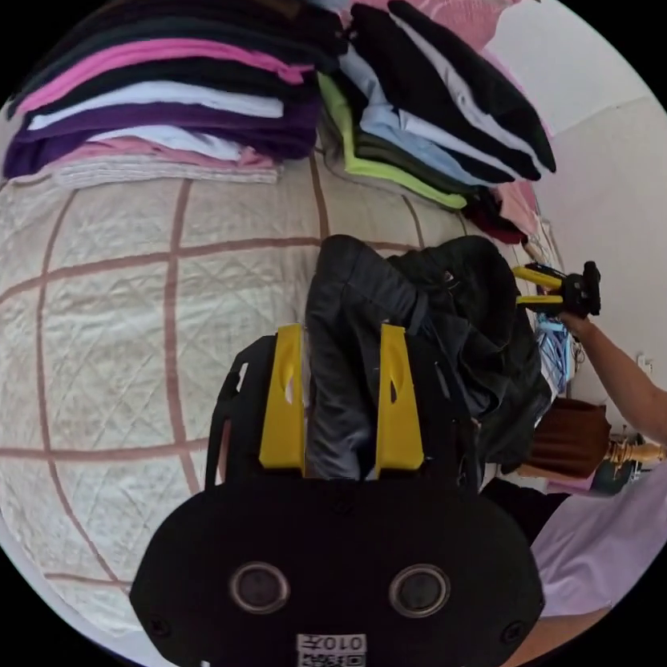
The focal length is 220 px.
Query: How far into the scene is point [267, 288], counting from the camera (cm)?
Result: Around 26.2 cm.
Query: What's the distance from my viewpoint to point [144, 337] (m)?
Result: 0.194 m, roughly.
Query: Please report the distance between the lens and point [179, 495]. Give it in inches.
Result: That's 7.1 in.
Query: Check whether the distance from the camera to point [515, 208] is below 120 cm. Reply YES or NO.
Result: YES
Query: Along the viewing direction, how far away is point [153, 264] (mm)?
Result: Roughly 205 mm.
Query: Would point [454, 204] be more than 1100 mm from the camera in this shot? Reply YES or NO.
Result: NO
